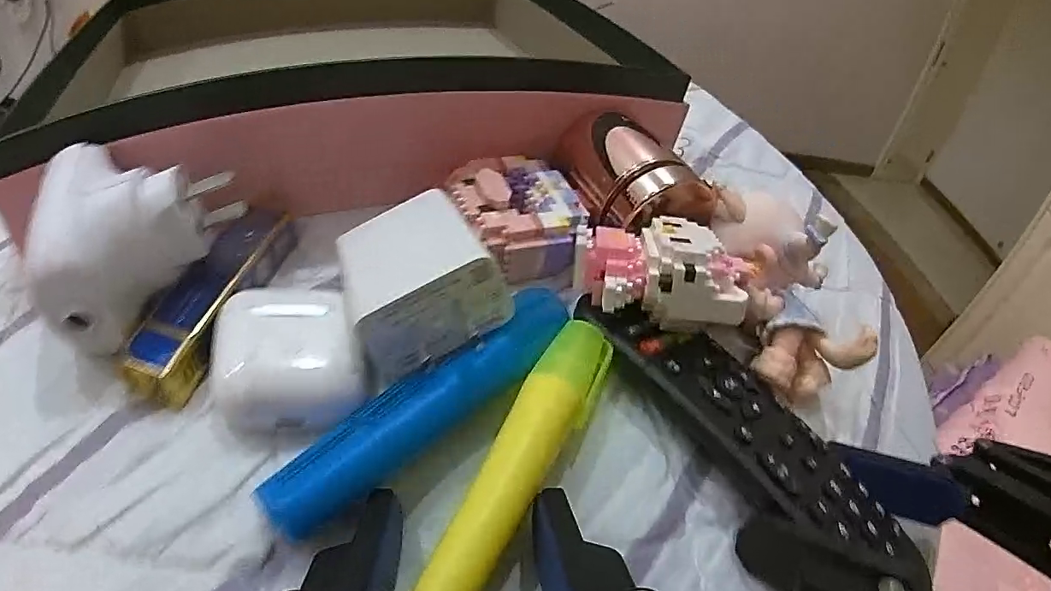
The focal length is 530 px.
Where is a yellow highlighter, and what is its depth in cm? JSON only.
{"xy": [557, 398], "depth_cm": 12.7}
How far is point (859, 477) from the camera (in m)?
0.129
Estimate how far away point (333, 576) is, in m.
0.090
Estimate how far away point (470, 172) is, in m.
0.182
